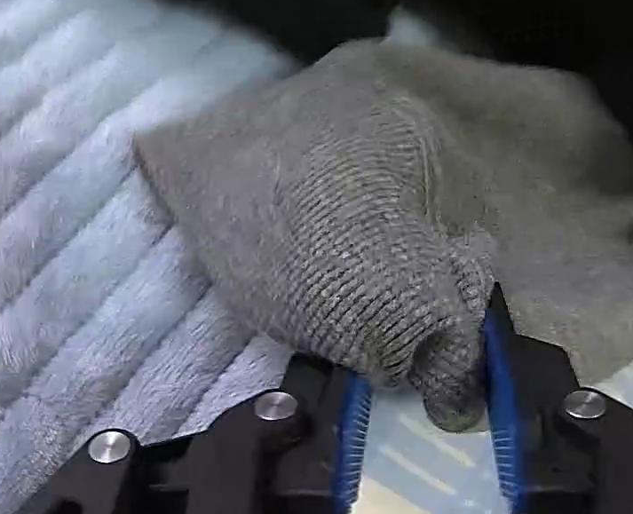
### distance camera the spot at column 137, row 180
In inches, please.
5 inches.

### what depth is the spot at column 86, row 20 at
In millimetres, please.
127 millimetres.

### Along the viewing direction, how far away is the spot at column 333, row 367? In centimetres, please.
10 centimetres.

